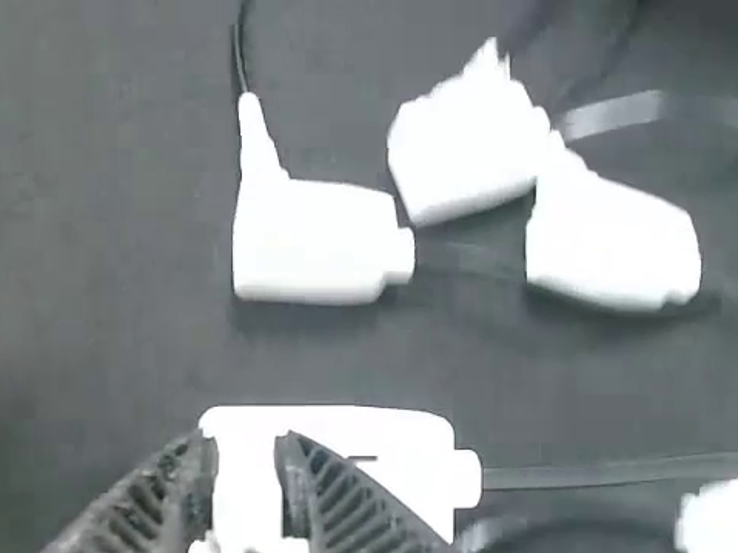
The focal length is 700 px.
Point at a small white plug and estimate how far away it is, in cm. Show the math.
Location: (607, 245)
Endpoints: (535, 207), (700, 257)
Span in pixels = √((700 − 535)² + (257 − 207)²) = 172 px
Real span ≈ 5.7 cm
Distance from the camera = focal length × real span ÷ span in pixels = 700 × 5.7 ÷ 172 = 23.2 cm
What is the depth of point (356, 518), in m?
0.103
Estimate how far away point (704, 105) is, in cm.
28.7
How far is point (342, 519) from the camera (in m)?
0.104
